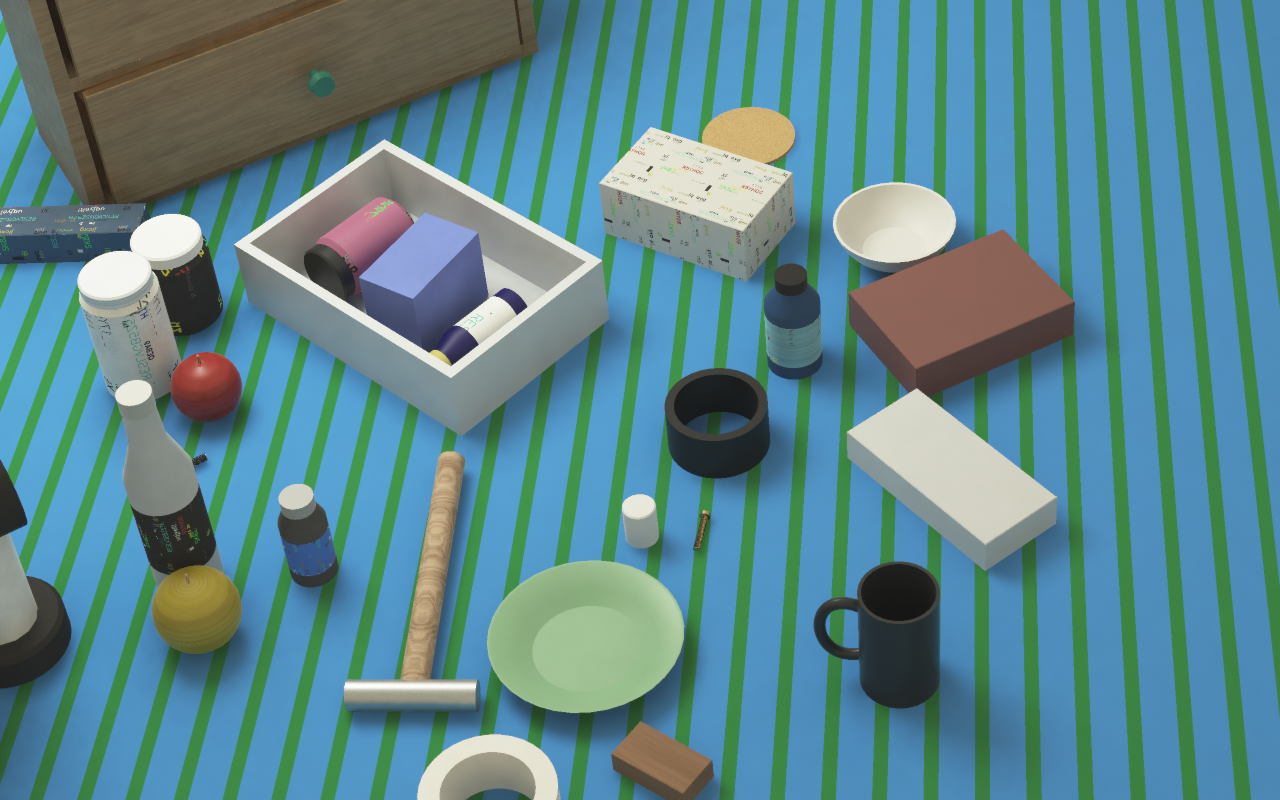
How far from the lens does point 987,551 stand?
2.151 m

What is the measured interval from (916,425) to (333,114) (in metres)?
0.760

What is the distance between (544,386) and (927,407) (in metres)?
0.363

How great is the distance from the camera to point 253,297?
8.127ft

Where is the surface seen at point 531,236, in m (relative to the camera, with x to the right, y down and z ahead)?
(-0.104, -0.156, 2.423)

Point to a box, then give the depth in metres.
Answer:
(961, 314), 2.334 metres

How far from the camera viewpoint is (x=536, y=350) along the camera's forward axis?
7.755 feet

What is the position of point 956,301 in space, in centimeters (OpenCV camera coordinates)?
(29.3, -9.1, 234.7)

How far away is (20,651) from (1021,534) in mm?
856

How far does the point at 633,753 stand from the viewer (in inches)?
79.97

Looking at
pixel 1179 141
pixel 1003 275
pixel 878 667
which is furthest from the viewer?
pixel 1179 141

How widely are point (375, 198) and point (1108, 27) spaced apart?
2.628 ft

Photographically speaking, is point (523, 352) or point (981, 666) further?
point (523, 352)

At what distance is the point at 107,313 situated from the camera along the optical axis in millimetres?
2316

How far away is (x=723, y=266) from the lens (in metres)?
2.457

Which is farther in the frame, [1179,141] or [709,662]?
[1179,141]

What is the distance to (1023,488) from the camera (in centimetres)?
218.5

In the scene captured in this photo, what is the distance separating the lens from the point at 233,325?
246.9 cm
